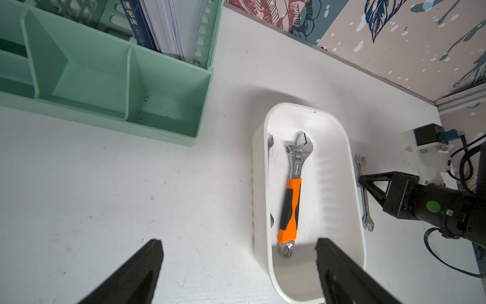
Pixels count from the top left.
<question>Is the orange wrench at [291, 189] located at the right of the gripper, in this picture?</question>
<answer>Yes.</answer>
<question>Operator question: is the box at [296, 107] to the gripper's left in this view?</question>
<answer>No.</answer>
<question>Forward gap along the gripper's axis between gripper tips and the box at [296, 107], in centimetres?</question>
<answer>Around 20.7cm forward.</answer>
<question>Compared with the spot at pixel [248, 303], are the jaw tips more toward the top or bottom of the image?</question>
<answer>The jaw tips are closer to the top edge than the spot at pixel [248, 303].</answer>
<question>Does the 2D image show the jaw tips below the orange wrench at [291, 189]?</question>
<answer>Yes.</answer>
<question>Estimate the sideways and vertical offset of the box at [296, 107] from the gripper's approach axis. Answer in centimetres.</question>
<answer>Move the gripper 9.0cm right and 2.1cm up.</answer>
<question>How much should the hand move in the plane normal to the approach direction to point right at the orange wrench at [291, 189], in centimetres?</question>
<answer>You'd move 8.9cm right and 10.4cm down.</answer>
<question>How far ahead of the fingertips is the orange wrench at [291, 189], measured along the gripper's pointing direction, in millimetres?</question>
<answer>About 171mm.</answer>
